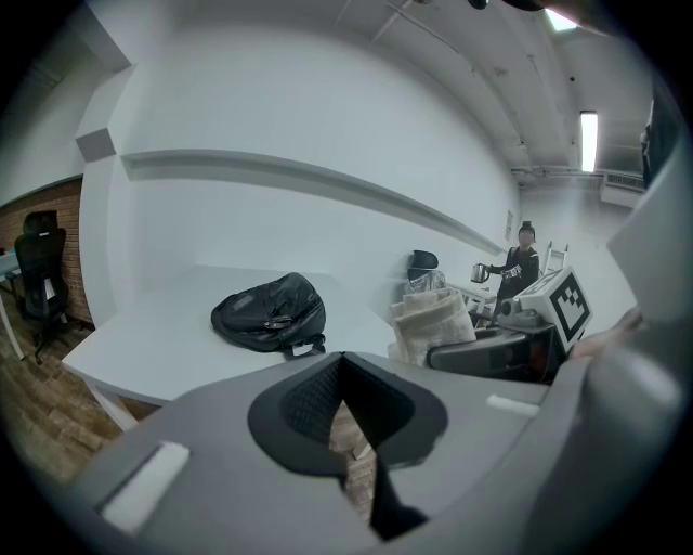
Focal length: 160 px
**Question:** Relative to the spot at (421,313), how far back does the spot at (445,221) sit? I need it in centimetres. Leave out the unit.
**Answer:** 147.9

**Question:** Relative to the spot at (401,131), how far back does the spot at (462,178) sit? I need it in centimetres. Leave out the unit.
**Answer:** 38.8

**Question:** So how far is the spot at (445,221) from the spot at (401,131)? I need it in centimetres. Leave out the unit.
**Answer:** 106.0

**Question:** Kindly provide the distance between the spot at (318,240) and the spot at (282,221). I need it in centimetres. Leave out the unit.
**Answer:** 29.2

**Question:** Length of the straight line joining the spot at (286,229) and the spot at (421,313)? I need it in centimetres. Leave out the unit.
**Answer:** 110.3

